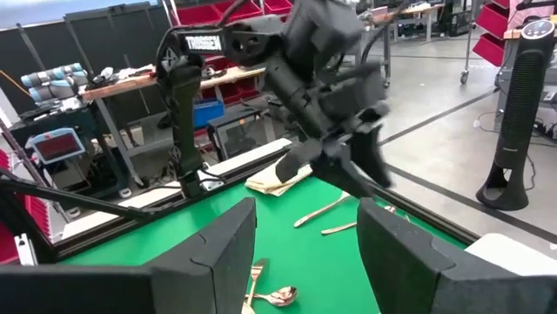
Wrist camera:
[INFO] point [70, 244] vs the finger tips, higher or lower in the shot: Lower.
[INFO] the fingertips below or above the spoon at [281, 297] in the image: Above.
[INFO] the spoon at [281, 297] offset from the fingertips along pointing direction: 254 millimetres.
